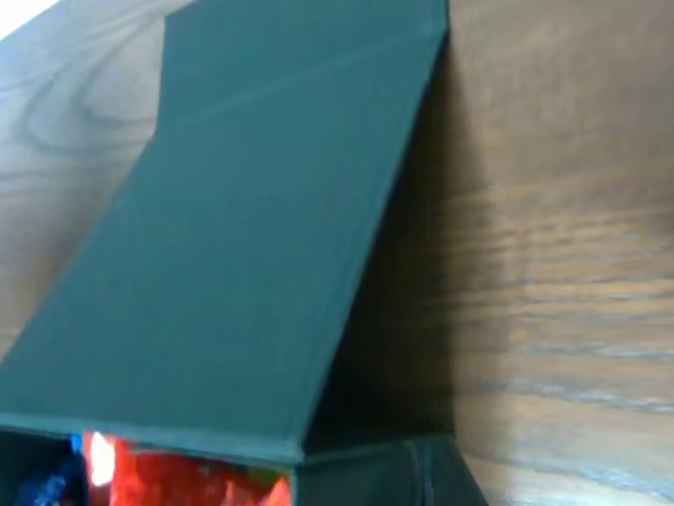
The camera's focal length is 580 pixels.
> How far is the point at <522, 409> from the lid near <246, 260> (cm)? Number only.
11.1
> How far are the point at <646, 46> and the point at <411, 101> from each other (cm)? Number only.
8.5
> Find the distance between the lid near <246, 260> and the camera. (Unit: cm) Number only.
21.3
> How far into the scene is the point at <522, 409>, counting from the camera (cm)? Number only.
18.9
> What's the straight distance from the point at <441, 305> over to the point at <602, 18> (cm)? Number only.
11.8
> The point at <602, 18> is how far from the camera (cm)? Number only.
19.4
